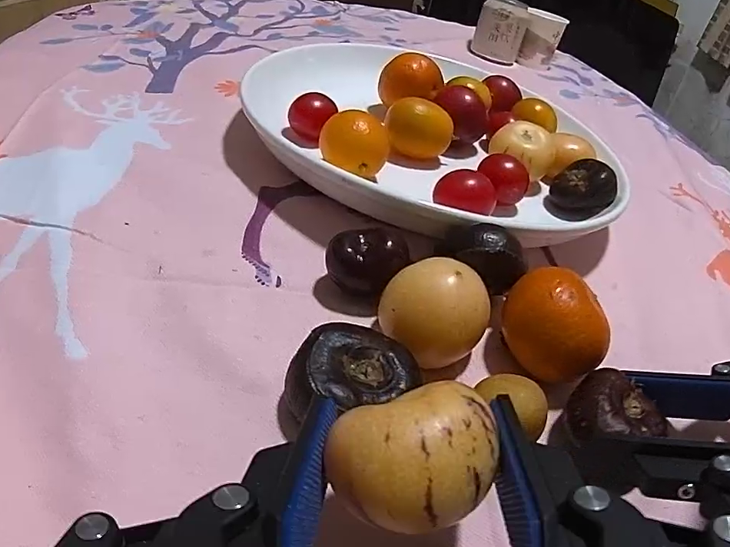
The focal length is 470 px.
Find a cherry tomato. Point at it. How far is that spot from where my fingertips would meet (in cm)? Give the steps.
Where the fingertips would meet: at (409, 416), depth ~ 13.1 cm
Cherry tomato: at (461, 190), depth ~ 22.4 cm
Ahead = object depth - fingertip depth = 22.4 - 13.1 = 9.3 cm
Right of the fingertips ~ 2.5 cm
Down from the fingertips ~ -8.5 cm
Straight-line distance = sqrt(ahead**2 + right**2 + down**2) = sqrt(9.3**2 + 2.5**2 + (-8.5)**2) = 12.8 cm
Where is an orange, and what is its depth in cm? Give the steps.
Pixel: (555, 325)
Edge pixels: (525, 274), (581, 375)
Size in the image = sqrt((581 - 525)**2 + (375 - 274)**2) = 115 px
True size ~ 4.3 cm
Depth = focal length * true size / size in the image = 470 * 4.3 / 115 = 17.6 cm
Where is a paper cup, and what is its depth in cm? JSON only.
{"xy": [546, 27], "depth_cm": 56.3}
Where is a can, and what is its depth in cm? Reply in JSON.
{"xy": [503, 17], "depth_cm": 53.3}
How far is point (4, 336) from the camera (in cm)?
12.7
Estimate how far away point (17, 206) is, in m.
0.175
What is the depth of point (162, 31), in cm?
40.3
